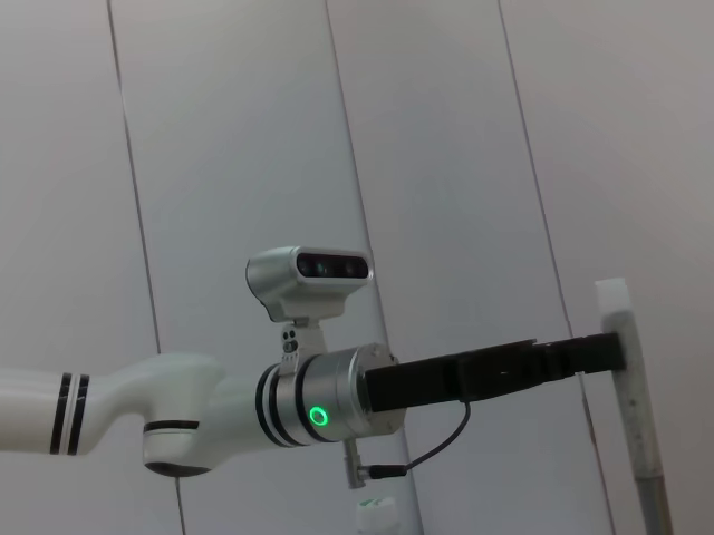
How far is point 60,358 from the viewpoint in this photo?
0.852 meters

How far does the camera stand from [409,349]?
101.7 cm

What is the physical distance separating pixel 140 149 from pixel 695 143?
703 mm

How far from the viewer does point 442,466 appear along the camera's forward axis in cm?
96.8

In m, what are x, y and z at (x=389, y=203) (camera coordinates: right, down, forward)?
(0.039, -0.100, 1.030)

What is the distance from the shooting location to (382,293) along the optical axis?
3.539 ft

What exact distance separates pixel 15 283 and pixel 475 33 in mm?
641

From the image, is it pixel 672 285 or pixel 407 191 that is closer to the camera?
pixel 672 285

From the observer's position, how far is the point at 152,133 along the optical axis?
0.962 m

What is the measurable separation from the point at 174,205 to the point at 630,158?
1.998 ft

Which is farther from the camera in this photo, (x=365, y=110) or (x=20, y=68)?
(x=365, y=110)

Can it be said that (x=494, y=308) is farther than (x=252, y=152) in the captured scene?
No

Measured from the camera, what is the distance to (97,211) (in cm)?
90.4

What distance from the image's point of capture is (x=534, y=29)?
0.730m

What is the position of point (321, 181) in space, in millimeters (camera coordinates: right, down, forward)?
(-68, -141, 1082)

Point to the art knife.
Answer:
[627,390]

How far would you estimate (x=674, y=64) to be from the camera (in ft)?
1.931

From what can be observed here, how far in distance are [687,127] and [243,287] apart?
24.60 inches
